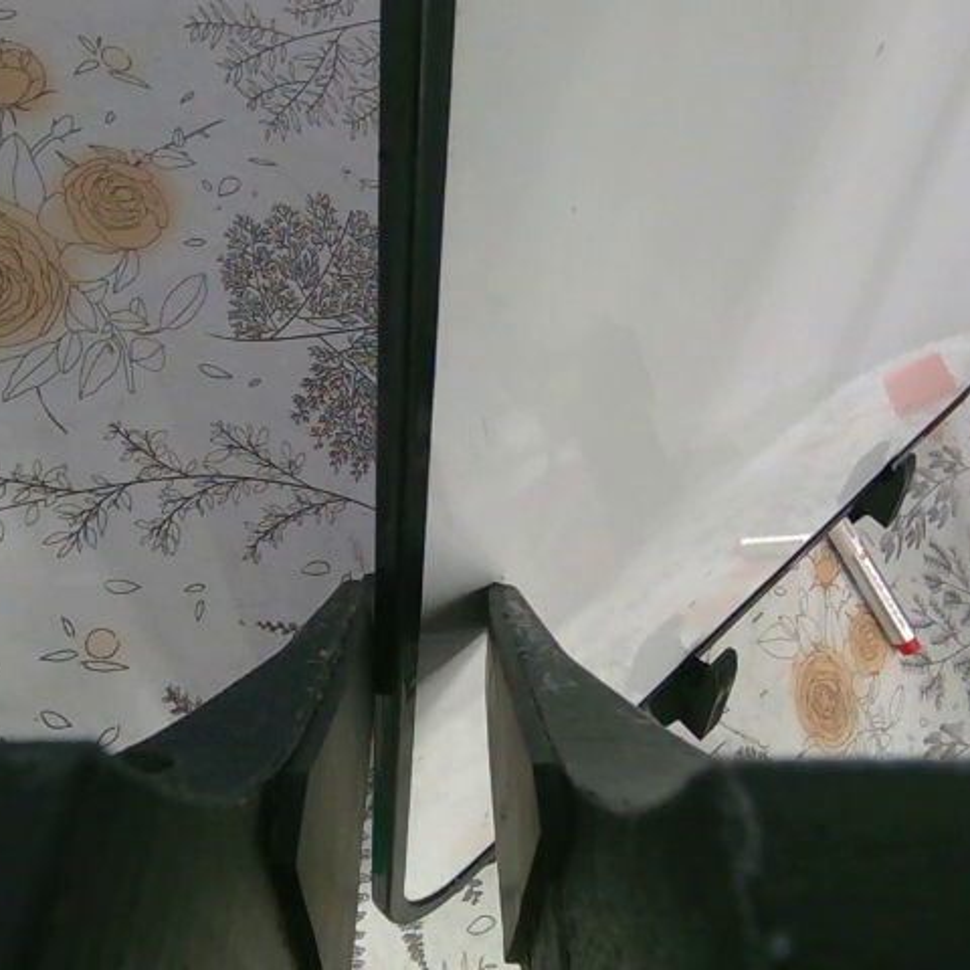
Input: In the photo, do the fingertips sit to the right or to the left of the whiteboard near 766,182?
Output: left
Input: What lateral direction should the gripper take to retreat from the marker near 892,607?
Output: left
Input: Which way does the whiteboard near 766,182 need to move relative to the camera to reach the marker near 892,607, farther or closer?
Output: farther
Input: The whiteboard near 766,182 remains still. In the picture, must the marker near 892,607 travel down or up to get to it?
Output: up
